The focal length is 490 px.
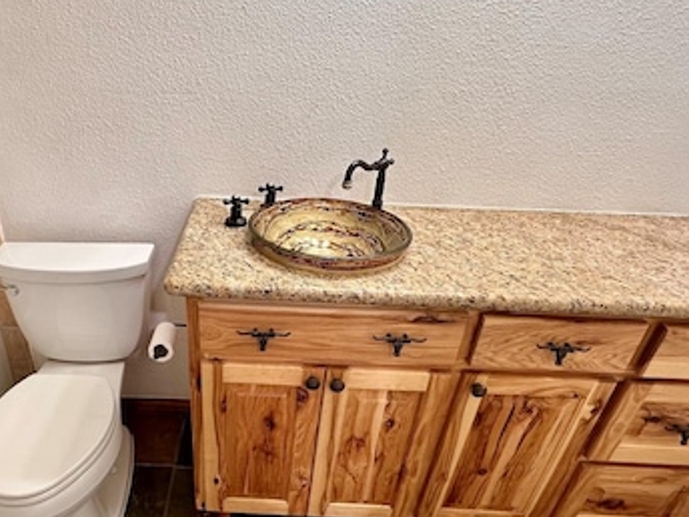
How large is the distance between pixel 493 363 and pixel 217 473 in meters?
0.74

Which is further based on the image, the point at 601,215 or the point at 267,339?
the point at 601,215

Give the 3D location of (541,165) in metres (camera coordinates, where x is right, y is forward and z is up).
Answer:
(0.50, 1.51, 0.23)

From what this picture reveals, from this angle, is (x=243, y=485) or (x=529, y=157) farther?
(x=529, y=157)

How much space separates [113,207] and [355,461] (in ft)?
3.21

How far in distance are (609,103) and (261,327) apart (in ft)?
3.48

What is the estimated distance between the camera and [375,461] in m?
1.25

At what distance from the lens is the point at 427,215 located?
4.80 ft

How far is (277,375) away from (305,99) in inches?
28.1

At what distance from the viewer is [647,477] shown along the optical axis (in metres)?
1.37

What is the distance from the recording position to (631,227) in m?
1.52

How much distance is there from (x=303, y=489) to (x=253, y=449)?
196 mm

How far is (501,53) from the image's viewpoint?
4.53ft

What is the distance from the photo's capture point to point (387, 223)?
130 centimetres

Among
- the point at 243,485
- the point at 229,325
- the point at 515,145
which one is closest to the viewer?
the point at 229,325

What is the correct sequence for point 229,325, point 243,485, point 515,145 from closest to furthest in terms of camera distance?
point 229,325, point 243,485, point 515,145

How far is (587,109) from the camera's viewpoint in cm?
147

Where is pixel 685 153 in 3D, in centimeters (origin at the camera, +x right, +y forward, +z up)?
(86, 155, 25)

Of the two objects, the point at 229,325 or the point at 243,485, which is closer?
the point at 229,325

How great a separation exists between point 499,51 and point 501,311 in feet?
2.17

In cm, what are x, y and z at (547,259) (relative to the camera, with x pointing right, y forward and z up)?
(45, 129, -2)

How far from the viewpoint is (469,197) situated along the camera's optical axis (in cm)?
152

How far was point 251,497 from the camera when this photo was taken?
126cm
